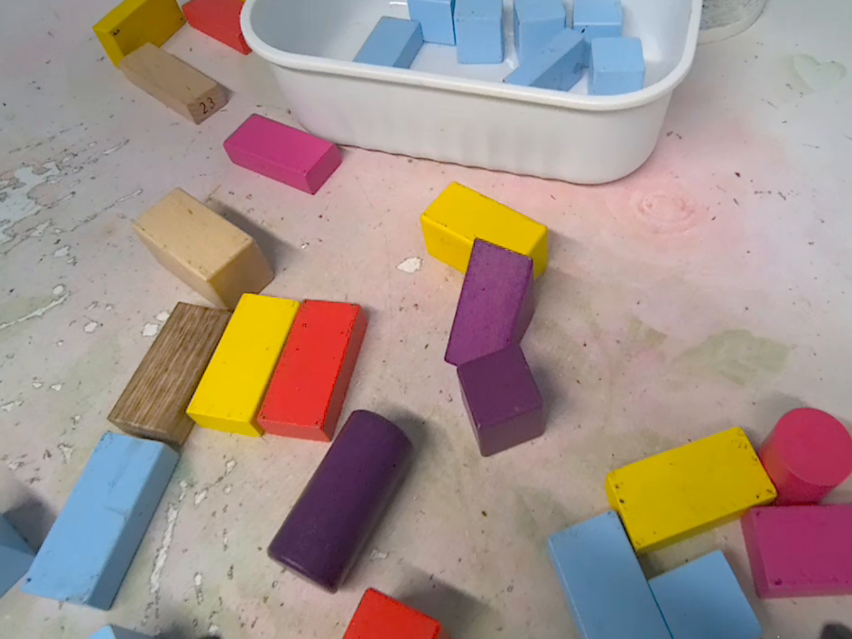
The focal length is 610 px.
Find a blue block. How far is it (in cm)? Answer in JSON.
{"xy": [86, 555], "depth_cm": 23.2}
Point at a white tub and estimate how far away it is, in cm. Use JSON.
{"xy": [447, 112], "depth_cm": 31.9}
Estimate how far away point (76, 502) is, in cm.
24.2
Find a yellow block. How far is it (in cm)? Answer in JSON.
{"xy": [681, 492], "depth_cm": 23.7}
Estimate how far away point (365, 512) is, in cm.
23.0
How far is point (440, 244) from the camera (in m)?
0.309
